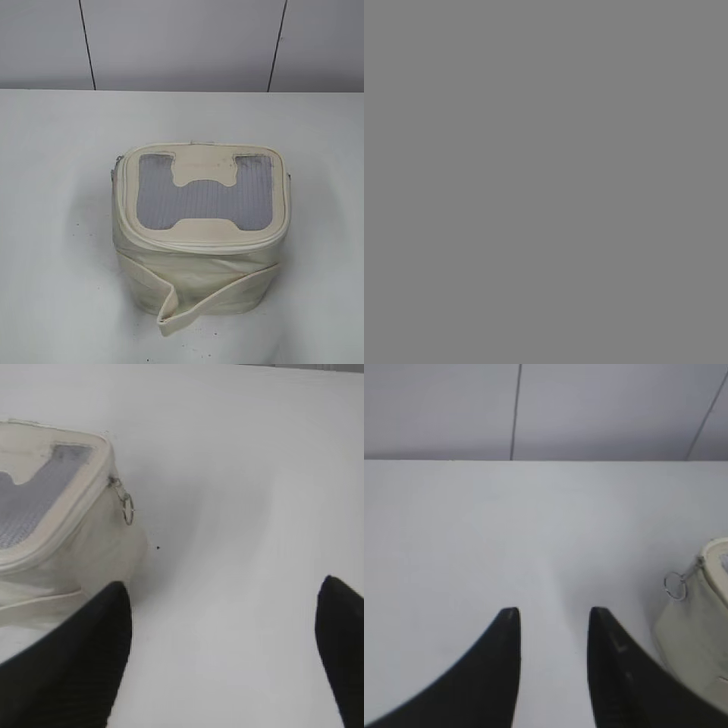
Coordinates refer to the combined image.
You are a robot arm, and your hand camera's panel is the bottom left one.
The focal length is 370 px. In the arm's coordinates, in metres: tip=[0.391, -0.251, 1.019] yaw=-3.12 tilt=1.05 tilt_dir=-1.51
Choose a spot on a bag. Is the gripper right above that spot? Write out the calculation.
Bag: at (53, 538)
Going straight down, the gripper lands at: (242, 725)
Offset right in the image ≈ -0.122 m
Offset up in the image ≈ 0.098 m
Image right, in the arm's axes = (cos(yaw), sin(yaw)) = (cos(-3.12), sin(-3.12)) = (-1.000, -0.022)
Image up, in the arm's axes = (-sin(yaw), cos(yaw)) = (0.022, -1.000)
Move = offset right × image right + offset up × image up = -0.122 × (-1.000, -0.022) + 0.098 × (0.022, -1.000) = (0.124, -0.095) m
New position = tip + move = (0.391, -0.251) + (0.124, -0.095) = (0.515, -0.346) m
Distance to move = √(0.124² + (-0.095)²) = 0.156 m
Lined up (within 0.02 m)? 0.156 ≥ 0.02, so no
